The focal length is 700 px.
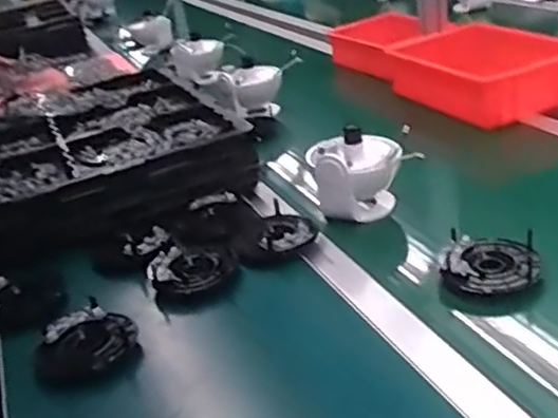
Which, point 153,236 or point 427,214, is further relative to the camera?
point 427,214

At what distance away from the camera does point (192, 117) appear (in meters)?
1.06

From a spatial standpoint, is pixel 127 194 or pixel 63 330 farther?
pixel 127 194

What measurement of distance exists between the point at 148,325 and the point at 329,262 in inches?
8.98

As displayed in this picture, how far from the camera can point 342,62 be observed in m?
1.43

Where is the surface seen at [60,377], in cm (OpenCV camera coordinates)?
(-20.6, 15.9, 65.5)

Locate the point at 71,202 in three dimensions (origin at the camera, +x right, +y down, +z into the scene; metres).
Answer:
(-0.265, -0.009, 0.882)

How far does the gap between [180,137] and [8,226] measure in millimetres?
271

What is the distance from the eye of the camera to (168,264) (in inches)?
31.84

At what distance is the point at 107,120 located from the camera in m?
1.15

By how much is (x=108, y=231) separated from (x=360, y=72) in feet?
2.20

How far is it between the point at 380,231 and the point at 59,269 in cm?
41.6

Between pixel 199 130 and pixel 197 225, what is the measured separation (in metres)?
0.19

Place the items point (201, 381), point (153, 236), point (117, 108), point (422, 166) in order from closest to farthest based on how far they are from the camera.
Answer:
point (201, 381)
point (153, 236)
point (117, 108)
point (422, 166)

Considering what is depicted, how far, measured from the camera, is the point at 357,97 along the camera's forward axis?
1365 millimetres

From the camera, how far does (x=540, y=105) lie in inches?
41.65

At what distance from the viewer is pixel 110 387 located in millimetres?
644

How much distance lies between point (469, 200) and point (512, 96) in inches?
17.19

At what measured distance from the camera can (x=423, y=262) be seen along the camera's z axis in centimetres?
91.1

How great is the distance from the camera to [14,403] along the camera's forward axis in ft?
2.19

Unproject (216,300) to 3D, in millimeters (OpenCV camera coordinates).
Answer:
(-68, 99, 755)

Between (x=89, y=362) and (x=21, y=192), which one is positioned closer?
(x=89, y=362)

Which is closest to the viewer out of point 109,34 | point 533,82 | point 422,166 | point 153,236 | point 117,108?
point 153,236
